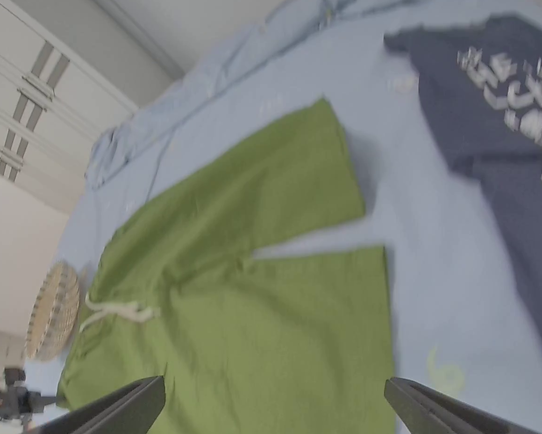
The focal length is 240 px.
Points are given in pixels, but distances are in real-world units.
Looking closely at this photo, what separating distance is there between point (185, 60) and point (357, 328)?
182.9cm

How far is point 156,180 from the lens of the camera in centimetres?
52.8

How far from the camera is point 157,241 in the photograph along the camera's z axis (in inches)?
13.83

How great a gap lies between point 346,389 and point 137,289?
11.82 inches

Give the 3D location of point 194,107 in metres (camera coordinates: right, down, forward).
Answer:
(-0.212, -0.311, 0.655)

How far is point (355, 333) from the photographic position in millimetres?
154

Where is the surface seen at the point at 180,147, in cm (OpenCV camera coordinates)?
(-21.0, -16.9, 55.5)

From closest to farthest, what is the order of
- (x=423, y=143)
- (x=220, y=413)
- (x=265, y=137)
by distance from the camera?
(x=220, y=413)
(x=423, y=143)
(x=265, y=137)

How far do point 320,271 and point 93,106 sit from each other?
1567 millimetres

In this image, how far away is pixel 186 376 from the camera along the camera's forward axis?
0.203 meters

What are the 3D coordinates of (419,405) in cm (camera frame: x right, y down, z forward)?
(4.9, 5.8, 5.5)

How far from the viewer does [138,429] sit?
2.09 inches

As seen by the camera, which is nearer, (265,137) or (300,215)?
(300,215)

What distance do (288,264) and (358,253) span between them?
0.062 meters

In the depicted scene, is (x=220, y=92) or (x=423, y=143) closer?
(x=423, y=143)

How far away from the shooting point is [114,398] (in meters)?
0.054

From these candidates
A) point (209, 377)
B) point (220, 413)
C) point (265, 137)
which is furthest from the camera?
point (265, 137)

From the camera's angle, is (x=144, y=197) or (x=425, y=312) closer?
(x=425, y=312)

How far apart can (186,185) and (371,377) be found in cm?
32.3

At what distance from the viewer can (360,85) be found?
0.333 metres

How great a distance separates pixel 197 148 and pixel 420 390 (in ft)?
1.686

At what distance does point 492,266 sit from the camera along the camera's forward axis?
0.439 feet

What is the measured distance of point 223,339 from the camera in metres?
0.208
